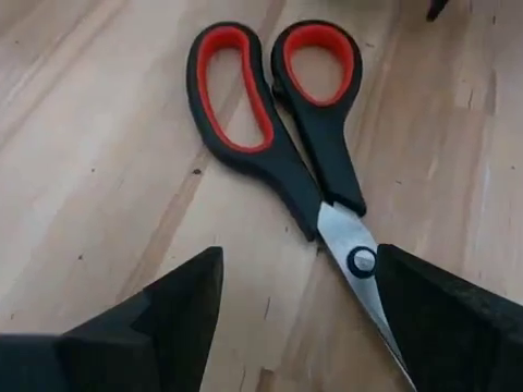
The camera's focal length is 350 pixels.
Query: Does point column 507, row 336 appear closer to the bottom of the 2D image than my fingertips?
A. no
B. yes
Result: B
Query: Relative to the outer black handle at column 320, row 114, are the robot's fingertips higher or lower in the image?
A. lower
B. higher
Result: A
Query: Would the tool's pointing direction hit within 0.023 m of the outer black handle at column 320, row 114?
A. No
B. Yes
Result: A
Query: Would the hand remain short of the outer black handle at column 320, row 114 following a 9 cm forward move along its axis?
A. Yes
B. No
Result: B
